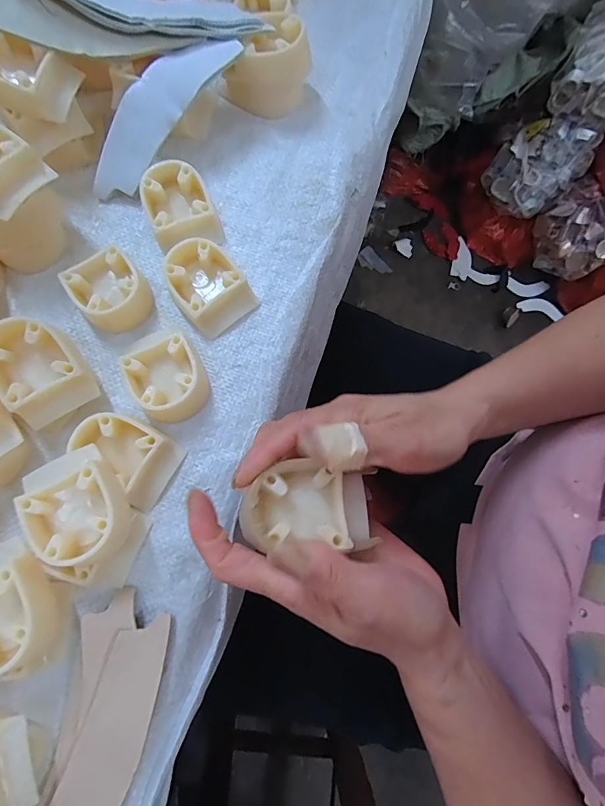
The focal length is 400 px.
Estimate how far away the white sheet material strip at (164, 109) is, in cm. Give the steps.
Edge pixels: (218, 42), (100, 199)
Actual size ≈ 13.8 cm
Size in pixels = √((218 - 100)² + (199 - 42)²) = 196 px
Distance from the camera = focal length · actual size / size in pixels = 400 · 13.8 / 196 = 28.2 cm
